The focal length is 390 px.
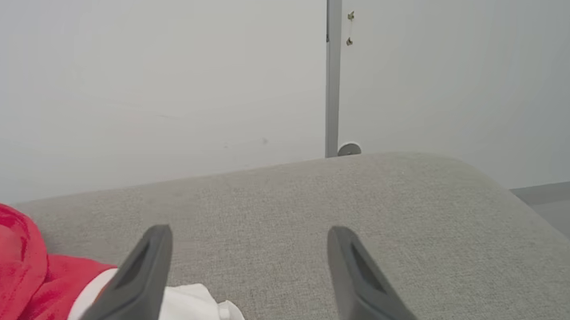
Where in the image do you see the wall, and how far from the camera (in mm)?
(54, 41), 497 mm

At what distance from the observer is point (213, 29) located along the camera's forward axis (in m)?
0.539

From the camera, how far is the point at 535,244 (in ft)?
1.156

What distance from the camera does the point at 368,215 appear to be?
14.79 inches

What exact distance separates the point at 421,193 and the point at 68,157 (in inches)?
19.27

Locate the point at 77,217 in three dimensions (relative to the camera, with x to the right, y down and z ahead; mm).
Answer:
(-212, 59, 386)

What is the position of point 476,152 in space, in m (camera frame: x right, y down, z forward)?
(0.365, -0.014, 0.799)

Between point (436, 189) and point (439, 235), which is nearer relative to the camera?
point (439, 235)

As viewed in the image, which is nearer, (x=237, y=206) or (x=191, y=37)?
(x=237, y=206)

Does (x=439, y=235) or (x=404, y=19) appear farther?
(x=404, y=19)

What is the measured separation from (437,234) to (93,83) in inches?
18.34

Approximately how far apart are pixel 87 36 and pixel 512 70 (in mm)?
695

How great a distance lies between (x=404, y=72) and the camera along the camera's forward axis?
0.693 m

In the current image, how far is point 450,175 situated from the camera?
45.1cm

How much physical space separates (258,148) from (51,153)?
314mm

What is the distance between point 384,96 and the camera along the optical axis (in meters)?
0.707

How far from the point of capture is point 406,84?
2.309 feet

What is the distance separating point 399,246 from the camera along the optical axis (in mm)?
339
